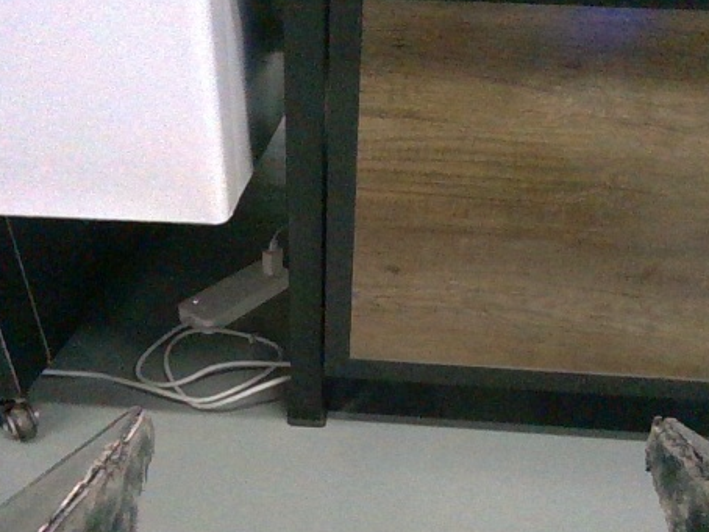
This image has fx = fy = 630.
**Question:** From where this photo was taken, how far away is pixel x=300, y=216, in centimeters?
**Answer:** about 66.6 centimeters

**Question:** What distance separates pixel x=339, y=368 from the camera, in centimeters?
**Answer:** about 77.3 centimeters

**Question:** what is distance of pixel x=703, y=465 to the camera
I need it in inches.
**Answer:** about 3.4 inches

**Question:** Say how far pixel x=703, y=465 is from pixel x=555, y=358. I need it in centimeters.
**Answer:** about 67.6 centimeters

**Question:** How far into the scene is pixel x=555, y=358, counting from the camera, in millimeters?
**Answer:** about 730 millimeters

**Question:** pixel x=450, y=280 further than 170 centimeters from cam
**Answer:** no

